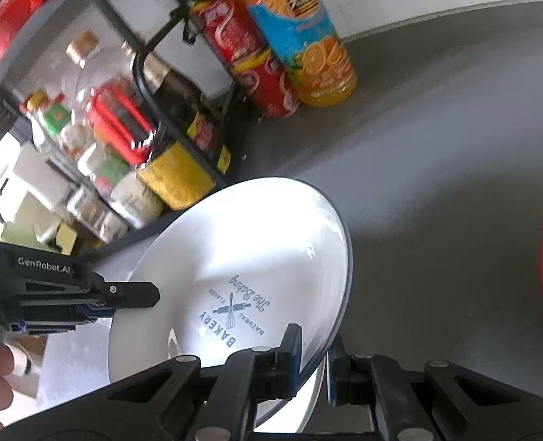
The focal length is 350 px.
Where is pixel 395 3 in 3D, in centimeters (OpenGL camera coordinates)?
(15.7, 30.5, -38.1)

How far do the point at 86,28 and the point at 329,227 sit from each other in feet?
1.635

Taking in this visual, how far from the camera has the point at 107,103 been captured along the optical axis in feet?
1.040

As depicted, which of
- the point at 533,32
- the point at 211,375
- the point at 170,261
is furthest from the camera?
the point at 533,32

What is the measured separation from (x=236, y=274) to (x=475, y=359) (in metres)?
0.175

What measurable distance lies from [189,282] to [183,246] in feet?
0.085

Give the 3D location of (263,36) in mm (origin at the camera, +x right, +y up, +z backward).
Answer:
(-17, 240, -402)

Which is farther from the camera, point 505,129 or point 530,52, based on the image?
point 530,52

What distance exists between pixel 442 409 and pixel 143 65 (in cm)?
33.7

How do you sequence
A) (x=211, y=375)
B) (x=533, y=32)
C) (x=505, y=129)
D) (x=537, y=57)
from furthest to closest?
1. (x=533, y=32)
2. (x=537, y=57)
3. (x=505, y=129)
4. (x=211, y=375)

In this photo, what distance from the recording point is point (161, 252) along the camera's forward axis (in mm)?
238

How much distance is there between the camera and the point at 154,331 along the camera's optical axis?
214 millimetres

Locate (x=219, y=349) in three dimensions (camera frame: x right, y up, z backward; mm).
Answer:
(-32, -74, -189)

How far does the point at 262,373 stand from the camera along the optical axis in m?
0.091

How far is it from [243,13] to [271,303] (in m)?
0.359

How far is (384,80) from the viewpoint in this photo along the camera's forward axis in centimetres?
41.1

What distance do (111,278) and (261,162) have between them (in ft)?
0.920

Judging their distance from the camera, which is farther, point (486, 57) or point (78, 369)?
point (78, 369)

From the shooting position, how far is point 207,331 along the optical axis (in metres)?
0.201

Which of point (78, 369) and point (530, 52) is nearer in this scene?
point (530, 52)

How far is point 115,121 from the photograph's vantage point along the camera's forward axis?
330mm

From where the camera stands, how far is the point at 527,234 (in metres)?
0.218

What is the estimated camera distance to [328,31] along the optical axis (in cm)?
36.0
